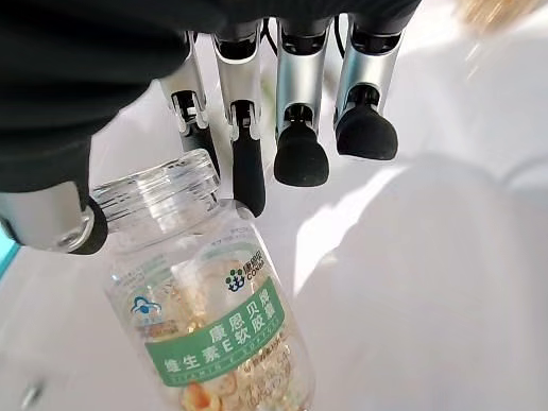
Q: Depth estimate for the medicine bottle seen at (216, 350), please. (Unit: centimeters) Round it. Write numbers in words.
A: Eight centimetres.
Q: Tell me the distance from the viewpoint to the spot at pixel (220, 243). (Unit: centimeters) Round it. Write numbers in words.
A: Nine centimetres.
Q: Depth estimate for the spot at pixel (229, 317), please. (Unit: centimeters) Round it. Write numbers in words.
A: Eight centimetres.
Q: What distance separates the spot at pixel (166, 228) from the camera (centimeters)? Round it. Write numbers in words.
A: Eight centimetres.
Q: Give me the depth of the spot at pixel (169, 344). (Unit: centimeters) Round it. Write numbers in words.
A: Eight centimetres.
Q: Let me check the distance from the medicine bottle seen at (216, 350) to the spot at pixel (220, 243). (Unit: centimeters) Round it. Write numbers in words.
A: Three centimetres.
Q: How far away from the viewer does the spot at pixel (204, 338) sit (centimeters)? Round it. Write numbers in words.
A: Eight centimetres.
